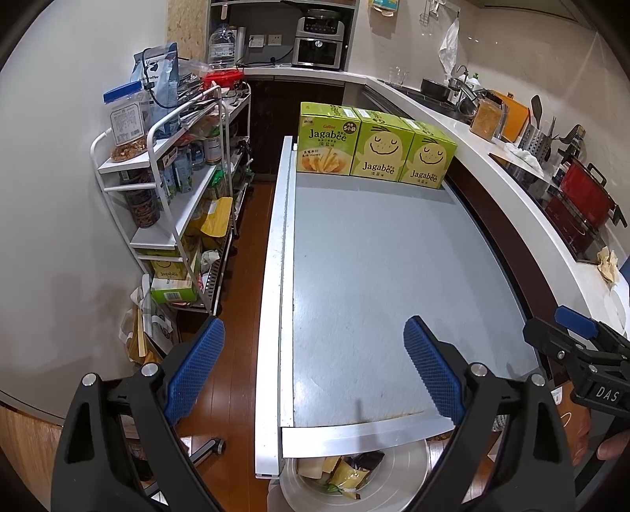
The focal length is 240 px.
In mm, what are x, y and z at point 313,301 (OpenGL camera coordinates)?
(1, -48, -260)

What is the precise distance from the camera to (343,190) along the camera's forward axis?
410 mm

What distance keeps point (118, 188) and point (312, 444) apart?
1.984ft

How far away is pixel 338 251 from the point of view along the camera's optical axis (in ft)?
1.030

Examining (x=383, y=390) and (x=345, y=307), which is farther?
(x=345, y=307)

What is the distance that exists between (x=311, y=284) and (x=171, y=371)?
8.47 inches

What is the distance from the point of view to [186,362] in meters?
0.073

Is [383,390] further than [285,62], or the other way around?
[285,62]

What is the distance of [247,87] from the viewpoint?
1.026 metres

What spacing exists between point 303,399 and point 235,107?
1043 mm

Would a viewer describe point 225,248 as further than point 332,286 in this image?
Yes

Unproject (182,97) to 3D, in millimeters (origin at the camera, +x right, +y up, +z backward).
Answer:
(-378, 467, -515)

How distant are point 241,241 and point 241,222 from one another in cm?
15.7

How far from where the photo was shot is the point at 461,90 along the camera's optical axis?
69.8 cm

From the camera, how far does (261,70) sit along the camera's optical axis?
38.72 inches

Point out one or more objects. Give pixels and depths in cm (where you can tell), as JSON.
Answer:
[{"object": "grey table", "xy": [374, 276], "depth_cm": 29.2}, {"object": "white shelf cart", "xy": [169, 189]}, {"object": "white round bin", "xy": [402, 473]}]

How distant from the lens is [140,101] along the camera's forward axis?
0.328 metres

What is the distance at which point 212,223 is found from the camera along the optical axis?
854 mm
